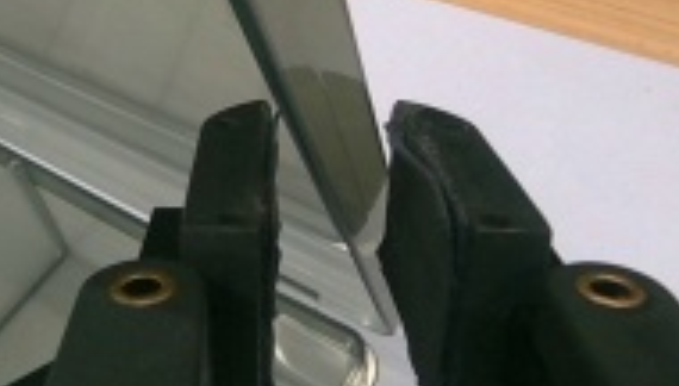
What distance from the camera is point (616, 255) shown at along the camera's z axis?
0.214 meters

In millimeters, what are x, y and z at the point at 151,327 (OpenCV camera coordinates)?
(-16, 11, 65)

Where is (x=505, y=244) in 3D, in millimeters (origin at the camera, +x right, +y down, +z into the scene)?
(16, 5, 77)

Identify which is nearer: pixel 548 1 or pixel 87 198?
pixel 87 198

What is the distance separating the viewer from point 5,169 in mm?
181

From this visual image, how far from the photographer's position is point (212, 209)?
0.255ft

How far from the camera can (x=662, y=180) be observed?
22.7cm

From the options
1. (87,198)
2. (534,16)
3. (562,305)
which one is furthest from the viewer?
(534,16)

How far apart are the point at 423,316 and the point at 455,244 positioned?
1.2 cm

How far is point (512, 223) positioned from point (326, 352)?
9.0 cm

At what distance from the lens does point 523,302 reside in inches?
3.08

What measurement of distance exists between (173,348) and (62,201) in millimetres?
140

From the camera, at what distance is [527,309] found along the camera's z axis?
77mm

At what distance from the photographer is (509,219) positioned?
78mm

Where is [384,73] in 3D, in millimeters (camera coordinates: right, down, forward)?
(14, -40, 257)

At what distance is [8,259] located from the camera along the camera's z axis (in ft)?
0.637

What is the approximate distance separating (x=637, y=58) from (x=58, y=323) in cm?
19.4

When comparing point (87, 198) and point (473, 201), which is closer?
point (473, 201)

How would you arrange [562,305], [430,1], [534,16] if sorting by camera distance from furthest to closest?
[534,16] → [430,1] → [562,305]

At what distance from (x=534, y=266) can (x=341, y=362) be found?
8.5 cm

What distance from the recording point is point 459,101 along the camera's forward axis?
9.76 inches
